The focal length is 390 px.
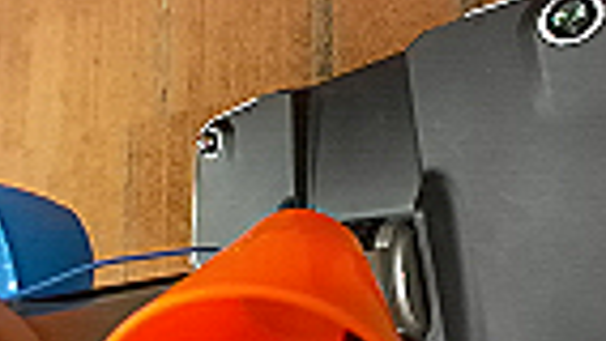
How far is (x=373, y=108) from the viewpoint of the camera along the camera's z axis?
55.6cm

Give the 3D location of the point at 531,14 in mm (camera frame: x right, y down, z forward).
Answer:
(256, -175, 421)

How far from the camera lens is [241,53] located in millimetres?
1073

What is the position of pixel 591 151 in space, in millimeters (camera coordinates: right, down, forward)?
(292, -19, 378)

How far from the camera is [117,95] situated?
1.406 meters

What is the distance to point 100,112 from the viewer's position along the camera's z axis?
1459mm

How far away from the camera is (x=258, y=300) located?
14.7cm

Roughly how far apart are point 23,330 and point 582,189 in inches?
18.22

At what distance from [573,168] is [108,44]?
5.061 ft

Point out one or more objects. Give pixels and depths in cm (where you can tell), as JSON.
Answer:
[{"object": "blue bowl", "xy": [10, 236]}, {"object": "orange-red bowl", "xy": [270, 291], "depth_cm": 9.5}]

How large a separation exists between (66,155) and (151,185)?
0.573m

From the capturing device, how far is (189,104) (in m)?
1.175

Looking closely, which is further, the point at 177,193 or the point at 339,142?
the point at 177,193

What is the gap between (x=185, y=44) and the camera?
1209 mm

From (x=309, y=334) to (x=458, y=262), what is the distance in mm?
325

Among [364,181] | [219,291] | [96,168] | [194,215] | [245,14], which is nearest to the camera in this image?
[219,291]

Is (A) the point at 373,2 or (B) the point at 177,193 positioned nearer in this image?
(A) the point at 373,2

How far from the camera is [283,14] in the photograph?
99.5cm
